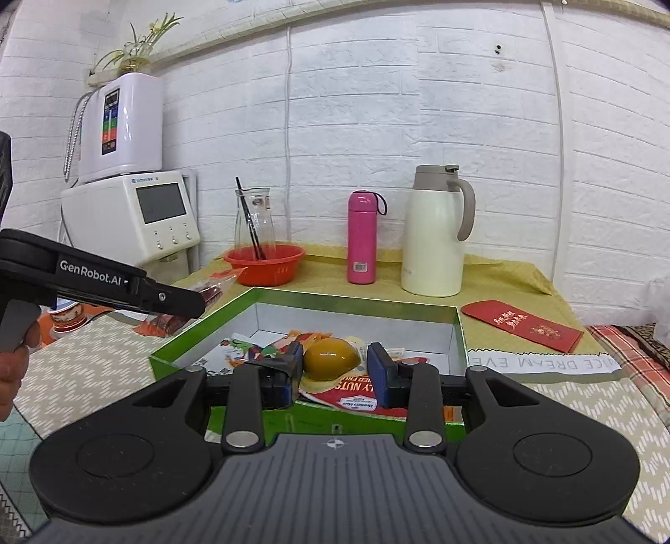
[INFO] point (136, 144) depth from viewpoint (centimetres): 63.1
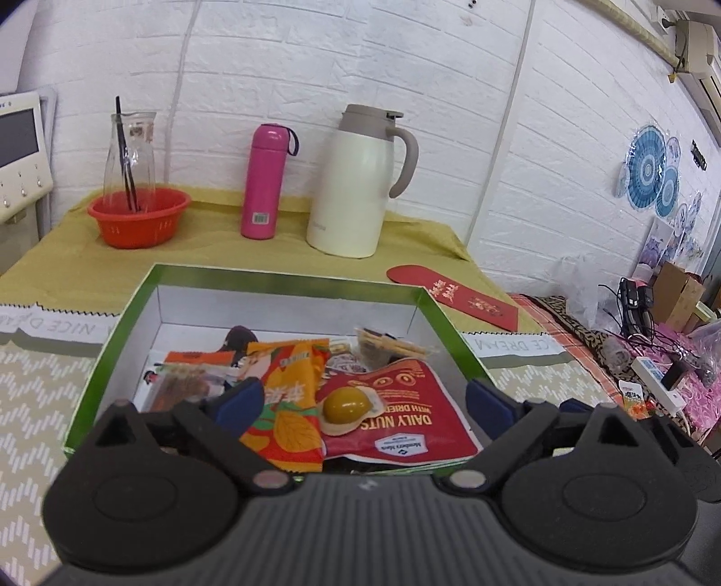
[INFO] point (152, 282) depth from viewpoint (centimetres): 26.0
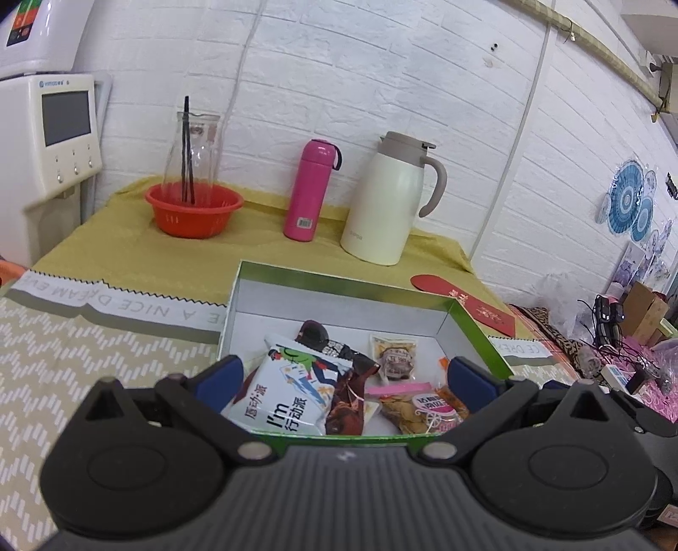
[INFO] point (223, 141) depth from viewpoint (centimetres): 55.5
